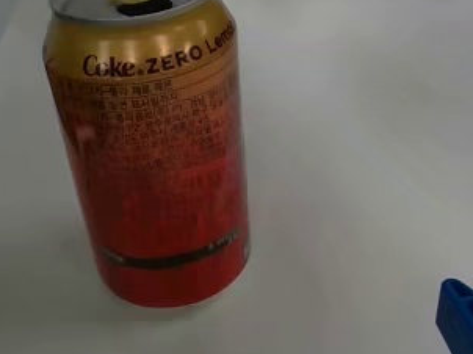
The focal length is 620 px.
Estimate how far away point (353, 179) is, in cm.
30.6
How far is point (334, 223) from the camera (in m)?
0.279
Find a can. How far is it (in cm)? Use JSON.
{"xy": [149, 137], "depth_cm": 19.6}
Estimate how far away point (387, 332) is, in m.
0.226
